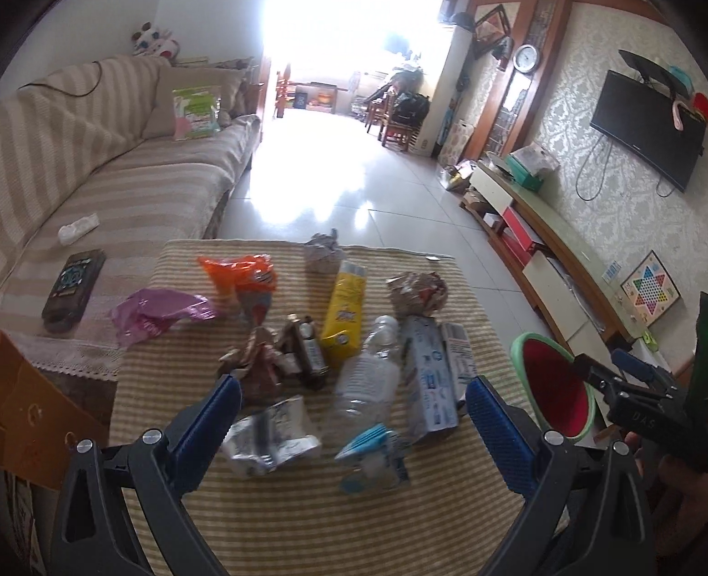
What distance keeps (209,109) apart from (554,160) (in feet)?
6.919

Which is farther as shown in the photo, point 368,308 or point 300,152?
point 300,152

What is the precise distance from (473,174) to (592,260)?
1.067 meters

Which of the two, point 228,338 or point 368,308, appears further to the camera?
point 368,308

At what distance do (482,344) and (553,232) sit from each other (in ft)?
3.815

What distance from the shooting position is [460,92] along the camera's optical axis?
2335 millimetres

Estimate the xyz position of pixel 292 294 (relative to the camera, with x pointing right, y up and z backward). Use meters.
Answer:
(-0.084, -0.009, -0.379)

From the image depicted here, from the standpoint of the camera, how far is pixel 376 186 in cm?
188.5

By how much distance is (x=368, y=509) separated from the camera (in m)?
0.205

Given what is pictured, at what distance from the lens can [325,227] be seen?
4.399 ft

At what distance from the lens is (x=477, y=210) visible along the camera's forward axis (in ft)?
5.917

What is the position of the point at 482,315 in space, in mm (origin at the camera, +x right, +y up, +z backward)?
(221, -46, -443)

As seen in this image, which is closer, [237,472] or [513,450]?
[513,450]

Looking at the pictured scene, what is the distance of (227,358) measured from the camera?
0.240 m

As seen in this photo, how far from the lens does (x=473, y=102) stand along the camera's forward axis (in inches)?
87.26

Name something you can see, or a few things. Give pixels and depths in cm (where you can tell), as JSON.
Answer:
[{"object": "yellow carton", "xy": [345, 313], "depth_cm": 30.1}, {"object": "remote", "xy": [74, 284]}, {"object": "striped sofa", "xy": [103, 186]}, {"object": "cardboard box", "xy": [26, 414]}, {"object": "striped table mat", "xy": [308, 518], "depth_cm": 18.8}, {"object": "orange wrapper", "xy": [242, 277], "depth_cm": 31.0}]

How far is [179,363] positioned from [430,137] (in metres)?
3.223

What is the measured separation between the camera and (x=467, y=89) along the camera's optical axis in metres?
2.270
